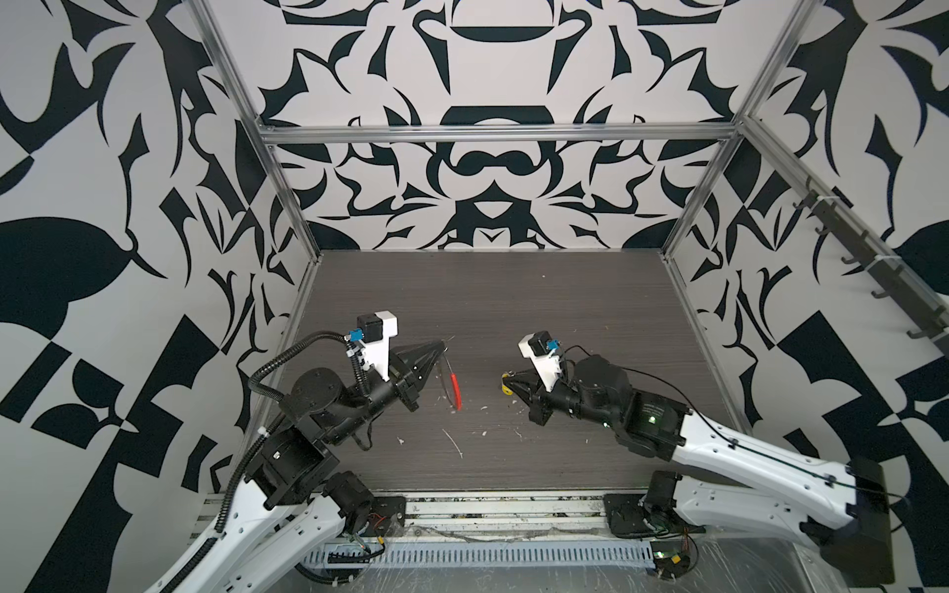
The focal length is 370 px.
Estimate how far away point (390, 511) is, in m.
0.753
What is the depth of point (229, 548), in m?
0.428
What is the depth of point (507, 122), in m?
0.953
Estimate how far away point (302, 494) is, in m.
0.479
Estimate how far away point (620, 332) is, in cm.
105.0
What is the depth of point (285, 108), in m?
0.913
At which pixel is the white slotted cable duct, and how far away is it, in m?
(620, 553), 0.716 m
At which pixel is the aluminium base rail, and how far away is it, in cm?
(434, 517), 76.3 cm
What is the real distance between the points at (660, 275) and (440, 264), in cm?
71.8
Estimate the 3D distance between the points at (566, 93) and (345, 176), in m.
0.626
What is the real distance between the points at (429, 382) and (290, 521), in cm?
31.6
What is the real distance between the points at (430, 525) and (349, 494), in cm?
19.1
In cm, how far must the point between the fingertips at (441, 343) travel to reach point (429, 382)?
6.4
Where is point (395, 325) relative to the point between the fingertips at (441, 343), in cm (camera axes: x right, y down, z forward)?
-5.6, -3.6, -8.3
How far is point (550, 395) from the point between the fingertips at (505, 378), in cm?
10.9
